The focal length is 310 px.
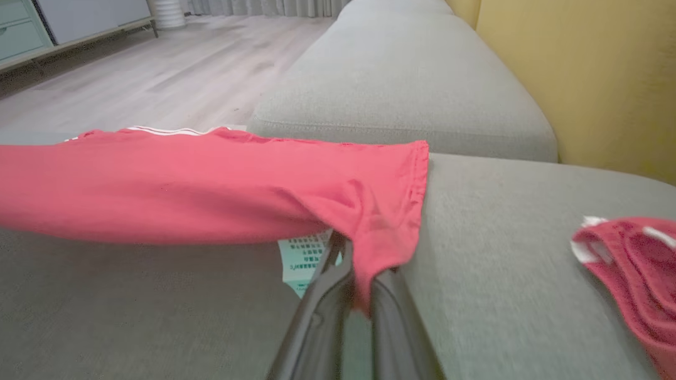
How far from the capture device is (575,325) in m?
0.178

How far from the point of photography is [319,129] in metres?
0.522

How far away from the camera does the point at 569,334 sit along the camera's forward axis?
0.573ft

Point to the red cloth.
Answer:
[173, 189]

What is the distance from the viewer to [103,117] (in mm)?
1400

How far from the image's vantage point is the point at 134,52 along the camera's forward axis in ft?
7.602

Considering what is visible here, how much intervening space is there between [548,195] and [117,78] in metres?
2.245

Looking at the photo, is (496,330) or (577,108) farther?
(577,108)

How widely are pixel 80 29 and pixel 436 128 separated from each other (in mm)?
2541

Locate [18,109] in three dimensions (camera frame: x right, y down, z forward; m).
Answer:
(-1.563, -0.395, 1.535)

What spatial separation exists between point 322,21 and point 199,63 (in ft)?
5.178

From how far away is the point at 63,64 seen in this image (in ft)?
7.061

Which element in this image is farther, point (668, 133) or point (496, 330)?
point (668, 133)

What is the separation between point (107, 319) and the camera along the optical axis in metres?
0.194

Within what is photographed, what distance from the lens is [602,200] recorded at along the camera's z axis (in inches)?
11.24

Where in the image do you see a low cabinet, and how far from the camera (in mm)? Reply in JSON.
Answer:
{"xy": [29, 20], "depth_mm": 1732}

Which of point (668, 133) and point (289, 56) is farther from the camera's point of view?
point (289, 56)

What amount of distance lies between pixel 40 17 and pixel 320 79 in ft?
7.131

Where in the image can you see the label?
[305, 258]

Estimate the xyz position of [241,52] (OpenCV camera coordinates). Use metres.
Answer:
(-0.668, -0.953, 2.210)
